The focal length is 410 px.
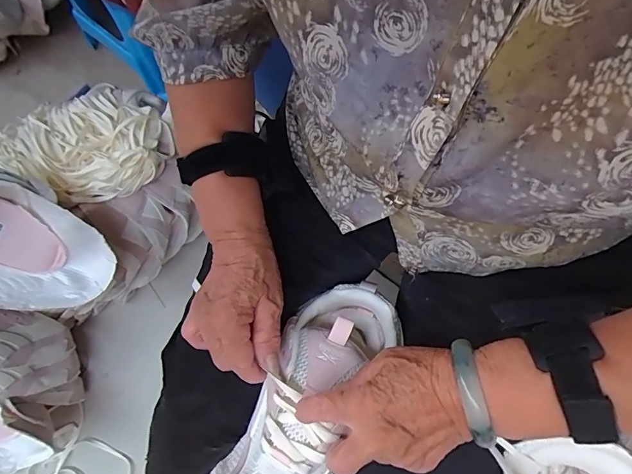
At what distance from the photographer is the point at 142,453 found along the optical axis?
66.4cm

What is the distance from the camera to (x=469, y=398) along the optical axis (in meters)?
0.26

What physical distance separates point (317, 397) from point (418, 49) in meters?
0.24

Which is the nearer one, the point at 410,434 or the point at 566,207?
the point at 566,207

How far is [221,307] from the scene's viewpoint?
1.010 feet

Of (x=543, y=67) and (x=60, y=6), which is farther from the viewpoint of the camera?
(x=60, y=6)

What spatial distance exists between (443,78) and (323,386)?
0.818ft

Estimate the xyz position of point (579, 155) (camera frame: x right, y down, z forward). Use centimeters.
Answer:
(12.4, -3.9, 20.0)

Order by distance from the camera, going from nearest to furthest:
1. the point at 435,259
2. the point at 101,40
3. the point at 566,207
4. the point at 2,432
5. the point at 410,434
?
the point at 566,207 < the point at 410,434 < the point at 435,259 < the point at 2,432 < the point at 101,40

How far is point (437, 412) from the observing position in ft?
0.89

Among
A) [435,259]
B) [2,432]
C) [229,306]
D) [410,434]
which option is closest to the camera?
[410,434]

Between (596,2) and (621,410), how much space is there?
0.655ft

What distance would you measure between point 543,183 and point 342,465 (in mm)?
223

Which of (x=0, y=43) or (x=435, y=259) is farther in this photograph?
(x=0, y=43)

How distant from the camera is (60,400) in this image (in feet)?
2.10

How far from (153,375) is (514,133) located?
68.1 cm

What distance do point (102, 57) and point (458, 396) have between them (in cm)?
97.8

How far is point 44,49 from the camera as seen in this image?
3.035ft

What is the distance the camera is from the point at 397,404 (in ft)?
0.91

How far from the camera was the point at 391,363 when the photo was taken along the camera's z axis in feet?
0.97

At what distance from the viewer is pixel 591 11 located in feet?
0.51

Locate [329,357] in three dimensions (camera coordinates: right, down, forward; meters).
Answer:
(0.011, 0.102, 0.352)

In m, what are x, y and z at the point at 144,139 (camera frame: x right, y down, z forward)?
(-0.259, -0.146, 0.606)
